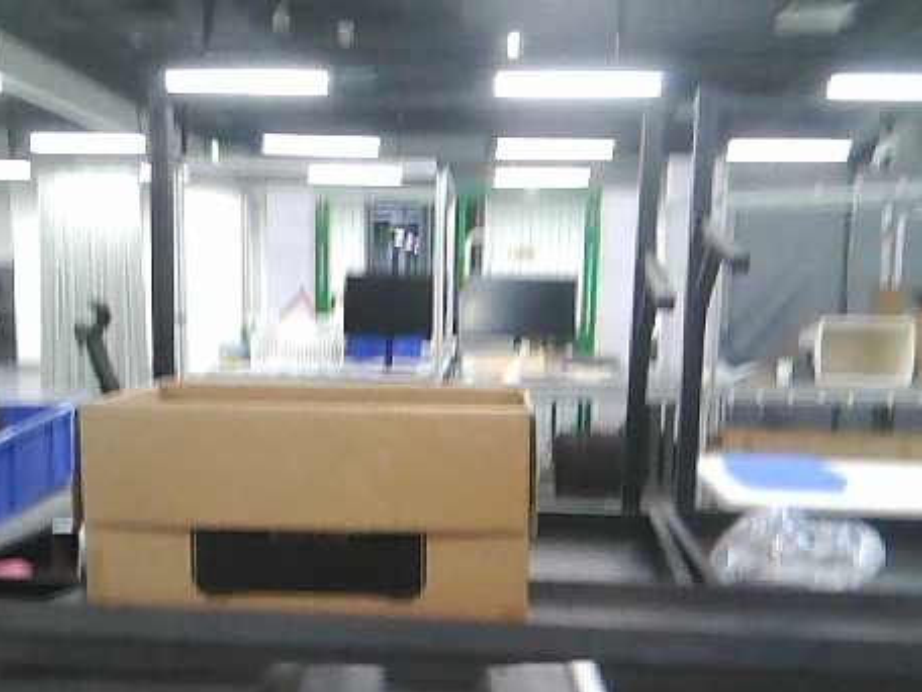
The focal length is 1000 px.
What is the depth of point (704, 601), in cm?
121.0
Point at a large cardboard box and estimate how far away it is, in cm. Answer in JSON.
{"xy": [261, 496], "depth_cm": 101.5}
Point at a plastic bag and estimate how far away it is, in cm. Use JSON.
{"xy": [781, 547], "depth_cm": 172.1}
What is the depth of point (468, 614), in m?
1.033
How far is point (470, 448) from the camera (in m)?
0.998
